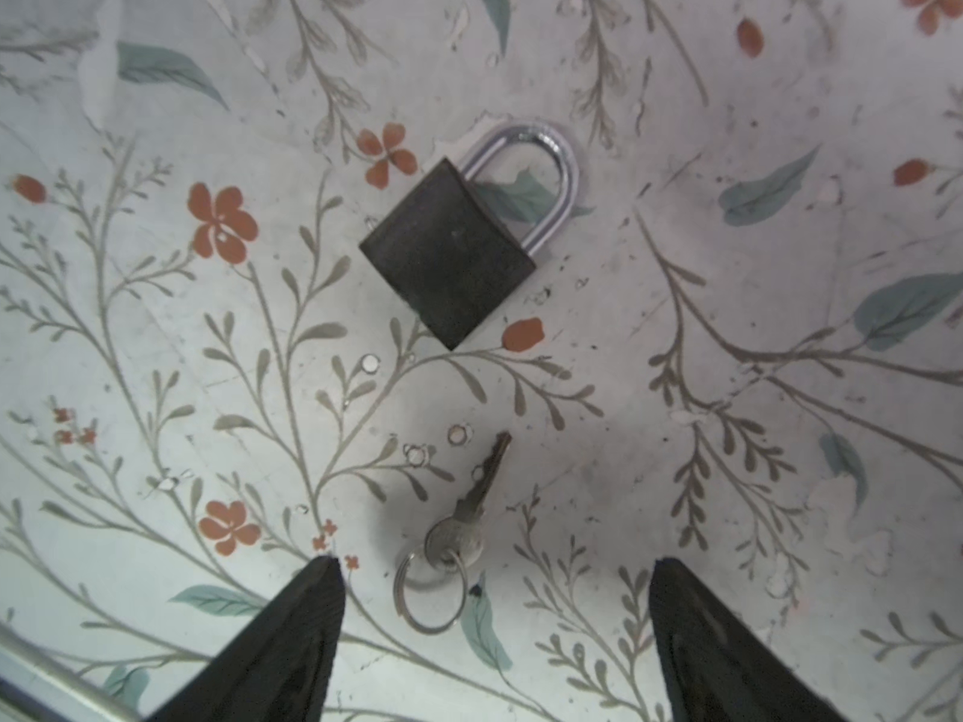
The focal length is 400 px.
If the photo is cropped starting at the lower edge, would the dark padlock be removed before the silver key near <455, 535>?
No.
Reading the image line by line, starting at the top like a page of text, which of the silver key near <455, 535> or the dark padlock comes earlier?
The dark padlock.
